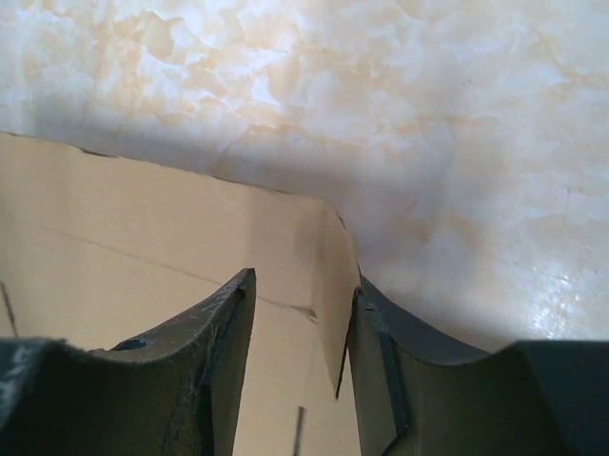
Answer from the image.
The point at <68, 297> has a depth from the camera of 10.7 inches.
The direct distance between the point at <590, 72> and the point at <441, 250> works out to 3.9 inches.
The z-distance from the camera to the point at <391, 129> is 7.6 inches.
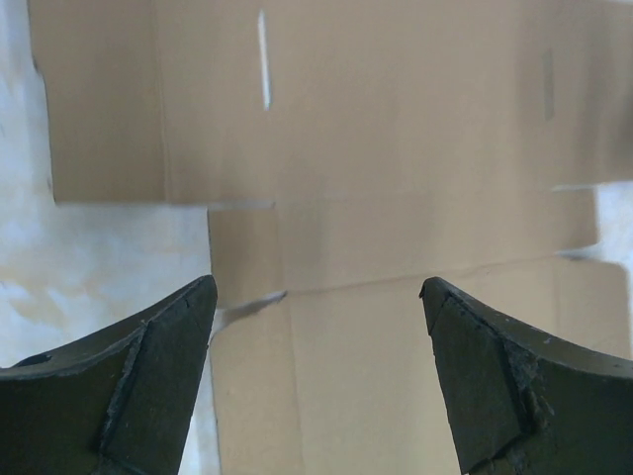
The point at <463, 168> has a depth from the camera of 11.8 inches.
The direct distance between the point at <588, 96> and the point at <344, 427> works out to 14.2 inches.
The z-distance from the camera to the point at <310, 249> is 10.0 inches.
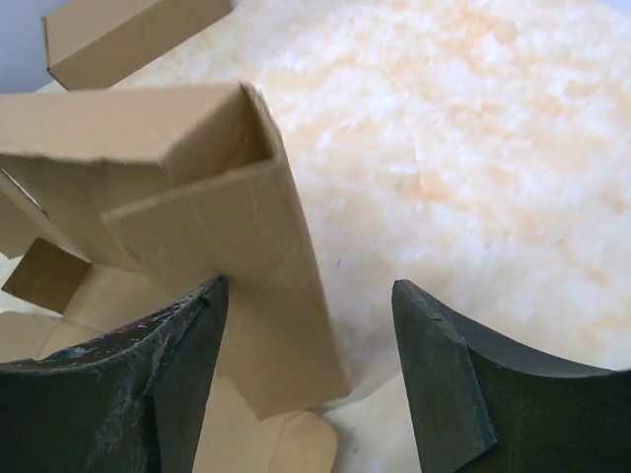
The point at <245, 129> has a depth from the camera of 6.5 inches.
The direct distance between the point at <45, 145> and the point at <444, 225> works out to 9.9 inches.
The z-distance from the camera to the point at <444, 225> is 11.6 inches.
